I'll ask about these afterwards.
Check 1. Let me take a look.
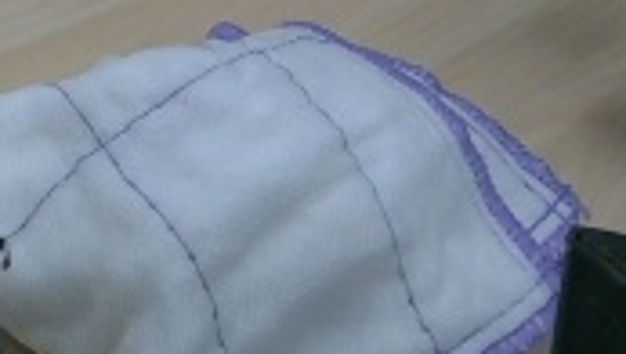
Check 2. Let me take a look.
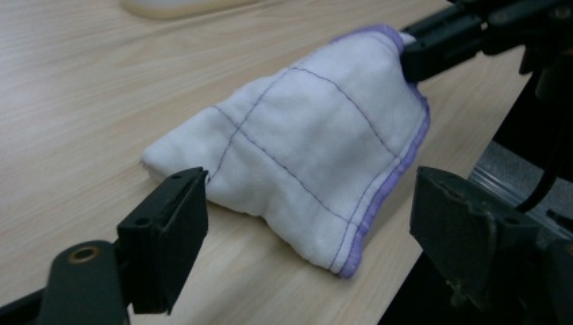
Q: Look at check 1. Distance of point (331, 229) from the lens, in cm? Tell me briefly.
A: Maybe 16.7 cm.
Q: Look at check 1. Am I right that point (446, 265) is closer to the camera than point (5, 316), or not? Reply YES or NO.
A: NO.
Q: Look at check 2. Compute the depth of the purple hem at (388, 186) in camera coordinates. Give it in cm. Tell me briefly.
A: 16.7 cm.
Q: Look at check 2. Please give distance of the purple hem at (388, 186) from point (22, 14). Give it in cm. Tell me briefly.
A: approx 31.2 cm
